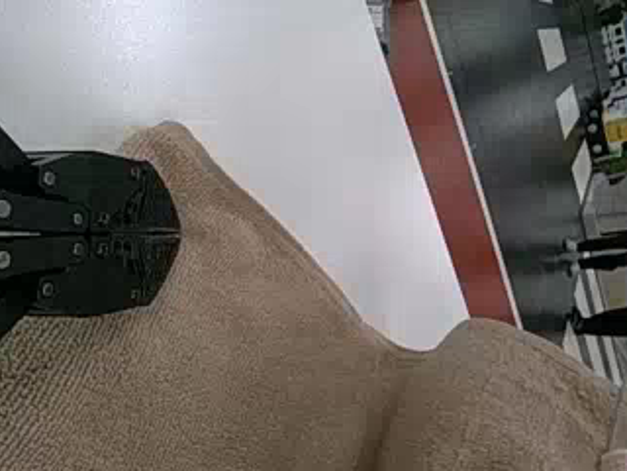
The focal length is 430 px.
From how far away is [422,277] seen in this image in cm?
39.6

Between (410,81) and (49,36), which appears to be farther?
(410,81)

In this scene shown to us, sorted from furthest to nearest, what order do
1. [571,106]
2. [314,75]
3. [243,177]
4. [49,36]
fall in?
[571,106] > [314,75] > [243,177] > [49,36]

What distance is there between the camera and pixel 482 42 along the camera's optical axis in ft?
11.587

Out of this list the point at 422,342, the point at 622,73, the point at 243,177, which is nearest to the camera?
the point at 243,177

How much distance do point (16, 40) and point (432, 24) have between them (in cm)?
294.5

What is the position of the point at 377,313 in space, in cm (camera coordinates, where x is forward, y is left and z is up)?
(33.6, -5.1, -6.1)

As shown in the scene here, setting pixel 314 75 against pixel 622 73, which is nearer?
pixel 314 75

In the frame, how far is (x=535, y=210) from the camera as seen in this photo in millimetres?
3992

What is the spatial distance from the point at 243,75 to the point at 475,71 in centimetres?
343.3

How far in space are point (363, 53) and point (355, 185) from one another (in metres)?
0.128

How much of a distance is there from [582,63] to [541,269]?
6514mm

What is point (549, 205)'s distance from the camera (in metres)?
4.448

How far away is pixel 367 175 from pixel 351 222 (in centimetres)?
4.9

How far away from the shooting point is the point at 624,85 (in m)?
11.409

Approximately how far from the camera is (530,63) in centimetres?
478.1

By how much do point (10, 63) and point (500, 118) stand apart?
3.905 metres

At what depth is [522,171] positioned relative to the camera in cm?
384.4

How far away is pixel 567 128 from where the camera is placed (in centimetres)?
593.9

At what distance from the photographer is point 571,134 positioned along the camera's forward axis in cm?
614.3

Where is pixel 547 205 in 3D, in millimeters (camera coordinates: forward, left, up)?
(4398, -2460, 319)

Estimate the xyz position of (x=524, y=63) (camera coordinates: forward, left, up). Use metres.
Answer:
(4.555, -2.298, 1.872)

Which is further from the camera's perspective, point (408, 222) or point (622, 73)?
point (622, 73)
